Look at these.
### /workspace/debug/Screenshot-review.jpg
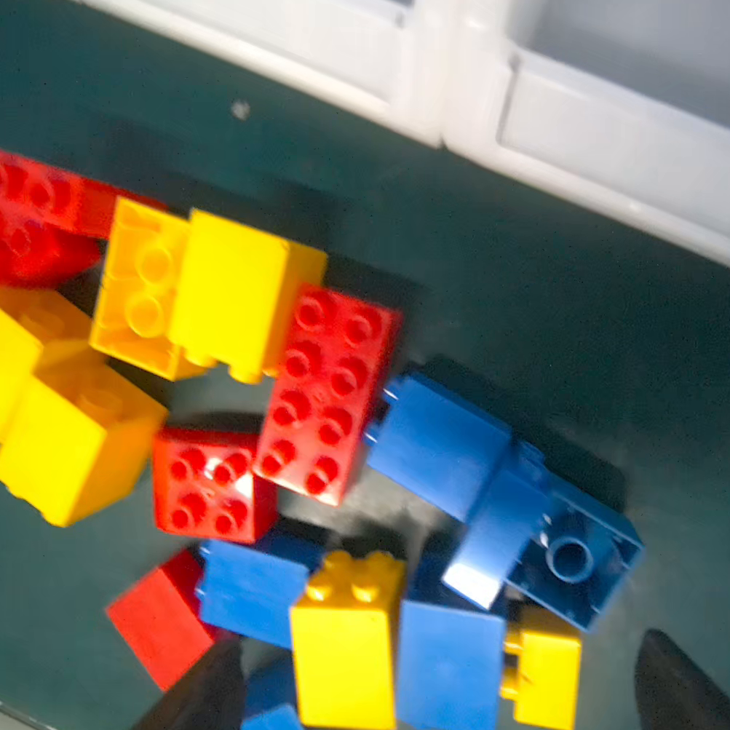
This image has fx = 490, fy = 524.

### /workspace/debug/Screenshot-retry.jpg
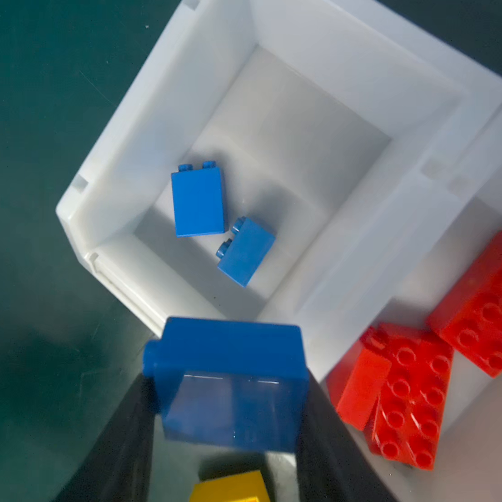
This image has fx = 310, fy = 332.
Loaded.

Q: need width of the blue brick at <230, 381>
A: The breadth of the blue brick at <230, 381> is about 1.6 inches.
